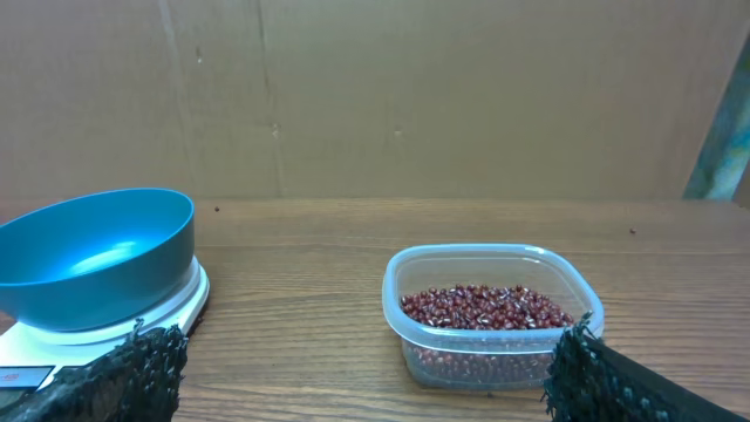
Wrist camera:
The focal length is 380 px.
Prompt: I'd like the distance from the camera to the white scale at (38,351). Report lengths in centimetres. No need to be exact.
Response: 31

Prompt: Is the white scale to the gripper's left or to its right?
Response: left

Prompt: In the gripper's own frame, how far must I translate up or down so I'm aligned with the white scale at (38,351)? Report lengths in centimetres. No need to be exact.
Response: down: 16

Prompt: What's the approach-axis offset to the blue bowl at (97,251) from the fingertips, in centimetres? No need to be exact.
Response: 27

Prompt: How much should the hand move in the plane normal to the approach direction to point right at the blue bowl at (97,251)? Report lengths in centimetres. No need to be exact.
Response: left: 29, down: 13

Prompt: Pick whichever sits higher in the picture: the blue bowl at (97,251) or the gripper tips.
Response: the blue bowl at (97,251)

